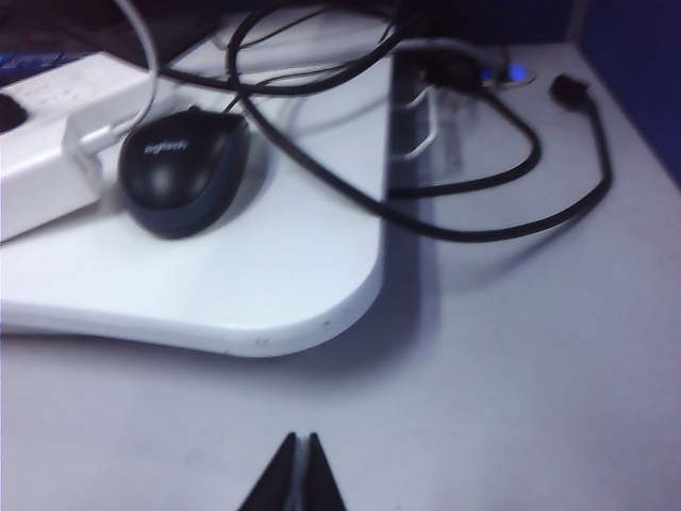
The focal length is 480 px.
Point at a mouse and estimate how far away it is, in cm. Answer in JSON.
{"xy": [183, 167], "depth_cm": 22.7}
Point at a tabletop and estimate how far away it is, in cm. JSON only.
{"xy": [510, 372], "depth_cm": 22.8}
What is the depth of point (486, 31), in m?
0.546
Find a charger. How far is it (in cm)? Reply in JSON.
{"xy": [48, 169], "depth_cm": 22.7}
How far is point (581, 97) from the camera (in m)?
0.416
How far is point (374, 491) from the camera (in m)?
0.191
